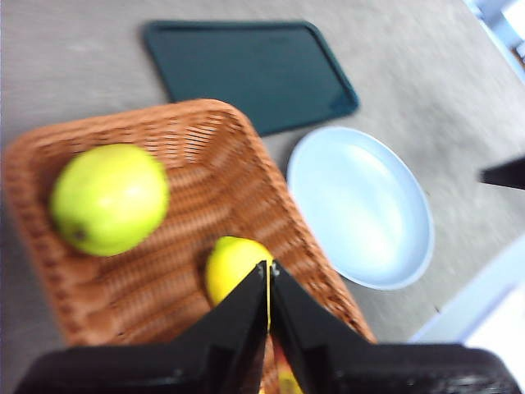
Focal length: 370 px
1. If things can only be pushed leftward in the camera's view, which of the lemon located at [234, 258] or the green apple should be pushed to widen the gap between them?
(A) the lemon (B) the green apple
(B) the green apple
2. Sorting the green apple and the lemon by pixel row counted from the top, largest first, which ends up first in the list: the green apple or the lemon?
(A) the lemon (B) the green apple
(A) the lemon
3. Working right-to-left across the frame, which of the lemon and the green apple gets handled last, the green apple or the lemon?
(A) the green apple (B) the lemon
(A) the green apple
